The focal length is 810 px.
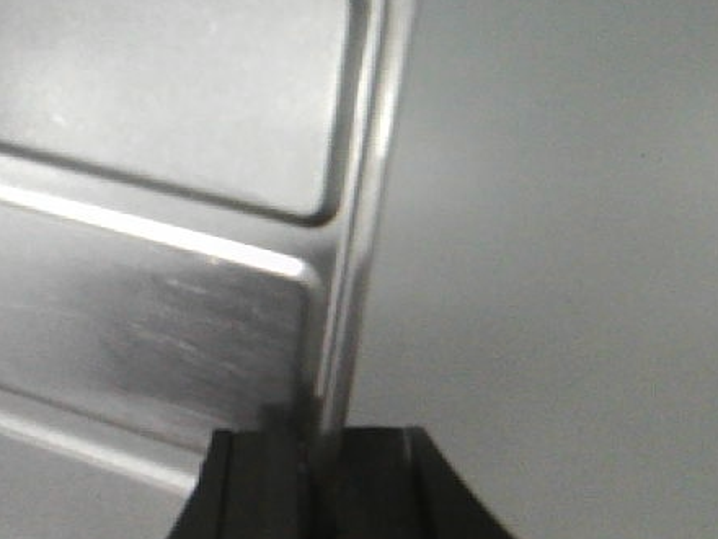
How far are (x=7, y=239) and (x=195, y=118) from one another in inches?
1.49

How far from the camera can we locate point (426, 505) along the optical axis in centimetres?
9.5

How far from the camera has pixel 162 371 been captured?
0.13 m

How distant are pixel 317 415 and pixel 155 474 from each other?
34mm

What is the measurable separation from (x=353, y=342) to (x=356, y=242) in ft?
0.05

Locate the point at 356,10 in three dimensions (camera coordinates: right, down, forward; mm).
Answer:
(0, -35, 109)

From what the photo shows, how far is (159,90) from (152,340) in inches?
1.51

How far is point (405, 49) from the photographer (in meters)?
0.11

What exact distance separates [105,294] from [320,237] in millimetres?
37

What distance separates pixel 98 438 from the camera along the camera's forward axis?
133 millimetres

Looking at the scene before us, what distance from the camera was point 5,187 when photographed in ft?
0.41

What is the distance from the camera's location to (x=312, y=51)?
0.11m

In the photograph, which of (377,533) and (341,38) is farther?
(341,38)

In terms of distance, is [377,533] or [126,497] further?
[126,497]

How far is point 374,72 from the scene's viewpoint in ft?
0.36

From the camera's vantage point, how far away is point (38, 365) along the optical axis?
131 millimetres

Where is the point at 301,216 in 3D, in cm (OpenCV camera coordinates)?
(-0.8, -0.8, 11.5)

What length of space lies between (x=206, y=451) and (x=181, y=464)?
0.01 meters

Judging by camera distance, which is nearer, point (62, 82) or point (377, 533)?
point (377, 533)

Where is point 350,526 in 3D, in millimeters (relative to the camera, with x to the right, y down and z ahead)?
(-1, 29, 92)

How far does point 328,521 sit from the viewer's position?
0.10 m
